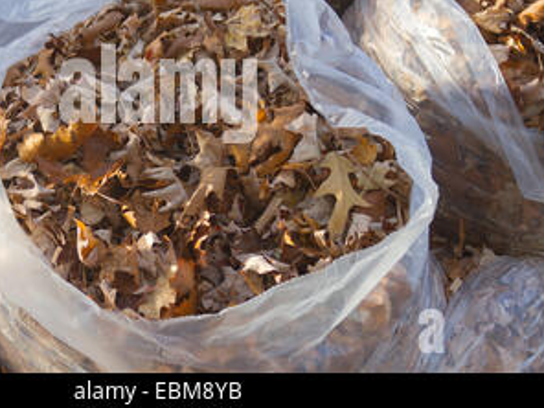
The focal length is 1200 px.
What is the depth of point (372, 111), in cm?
133.3
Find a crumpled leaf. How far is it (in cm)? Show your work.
Position in the image: (339, 192)
Opposite edges: (337, 153), (340, 234)
Apparent size = √((340 - 337)² + (234 - 153)²) = 81 px
Real size ≈ 8.5 cm
Depth = focal length · real size / apparent size = 1200 · 8.5 / 81 = 125.9 cm
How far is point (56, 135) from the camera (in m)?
1.298
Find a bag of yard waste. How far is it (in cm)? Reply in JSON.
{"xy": [173, 184], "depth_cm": 127.3}
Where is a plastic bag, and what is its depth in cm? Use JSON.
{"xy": [63, 302], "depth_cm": 121.6}
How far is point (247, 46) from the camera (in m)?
1.387
